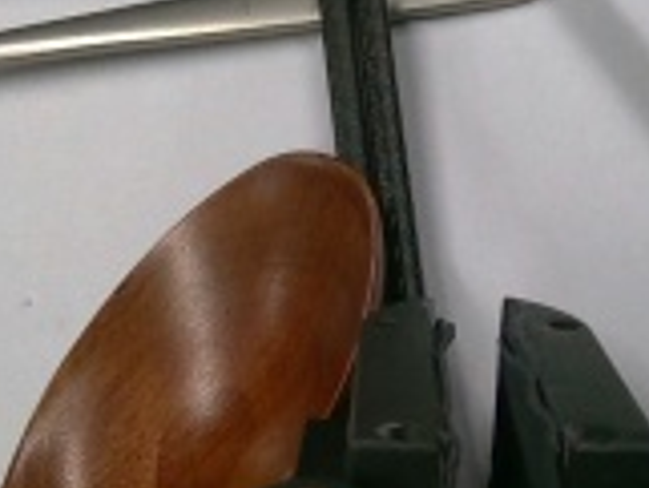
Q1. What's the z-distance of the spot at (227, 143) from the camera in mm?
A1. 147

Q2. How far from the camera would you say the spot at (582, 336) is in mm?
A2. 86

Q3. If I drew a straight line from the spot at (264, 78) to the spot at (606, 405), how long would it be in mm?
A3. 95

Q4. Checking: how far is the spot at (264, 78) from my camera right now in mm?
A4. 152

